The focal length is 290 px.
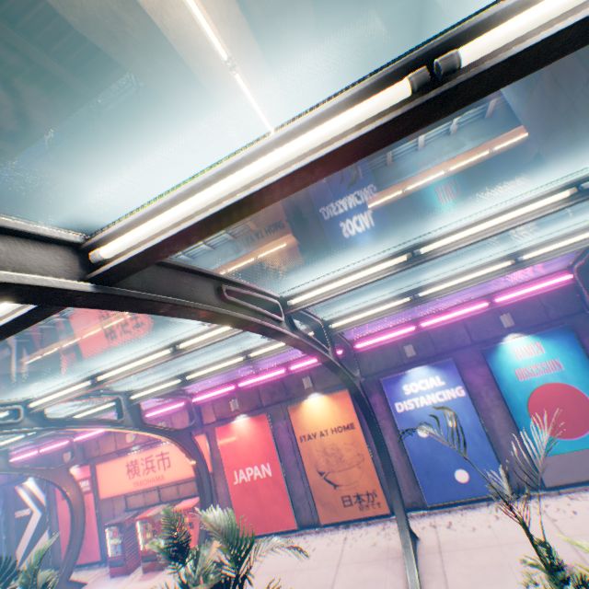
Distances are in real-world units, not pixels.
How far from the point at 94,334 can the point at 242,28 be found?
87.2 ft

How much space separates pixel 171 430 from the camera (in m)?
11.0

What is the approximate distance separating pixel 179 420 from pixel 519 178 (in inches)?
999

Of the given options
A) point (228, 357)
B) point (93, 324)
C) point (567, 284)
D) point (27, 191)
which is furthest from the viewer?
point (93, 324)

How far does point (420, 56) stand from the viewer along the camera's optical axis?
1.41m

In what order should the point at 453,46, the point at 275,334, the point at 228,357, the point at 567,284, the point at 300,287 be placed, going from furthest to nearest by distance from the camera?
the point at 300,287
the point at 567,284
the point at 228,357
the point at 275,334
the point at 453,46

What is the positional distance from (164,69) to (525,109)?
11.8 meters

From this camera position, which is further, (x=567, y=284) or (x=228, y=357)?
(x=567, y=284)

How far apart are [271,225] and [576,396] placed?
1611 cm

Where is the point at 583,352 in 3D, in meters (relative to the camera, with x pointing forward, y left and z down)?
(9.16, -9.01, 1.79)

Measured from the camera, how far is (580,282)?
339 inches

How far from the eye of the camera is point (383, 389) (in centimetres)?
1095

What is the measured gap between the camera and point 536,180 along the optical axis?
18.5 m

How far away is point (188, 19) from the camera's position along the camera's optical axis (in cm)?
548

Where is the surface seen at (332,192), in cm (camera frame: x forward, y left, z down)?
(1387, -180, -479)

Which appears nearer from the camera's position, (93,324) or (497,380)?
(497,380)

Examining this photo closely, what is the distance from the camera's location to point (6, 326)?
2.24 metres

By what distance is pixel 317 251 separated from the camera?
2048cm

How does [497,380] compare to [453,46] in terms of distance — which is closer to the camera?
[453,46]

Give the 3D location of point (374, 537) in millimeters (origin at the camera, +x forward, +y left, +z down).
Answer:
(9656, -2610, 7951)

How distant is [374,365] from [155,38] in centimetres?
1132

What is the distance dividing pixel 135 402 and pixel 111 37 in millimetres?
9634

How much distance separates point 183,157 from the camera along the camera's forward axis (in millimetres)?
12570
